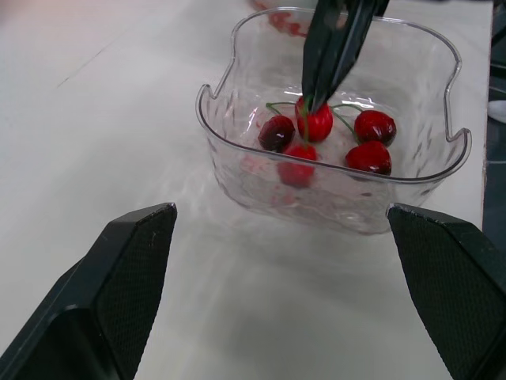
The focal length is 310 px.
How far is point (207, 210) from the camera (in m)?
0.219
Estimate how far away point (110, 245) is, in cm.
6.7
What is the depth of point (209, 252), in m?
0.200
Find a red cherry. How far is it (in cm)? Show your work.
Position in the image: (369, 156)
Endpoints: (348, 152), (391, 159)
Apparent size = sqrt((391 - 348)**2 + (159 - 152)**2) = 44 px
True size ~ 3.0 cm
Distance = focal length * true size / apparent size = 310 * 3.0 / 44 = 21.1 cm
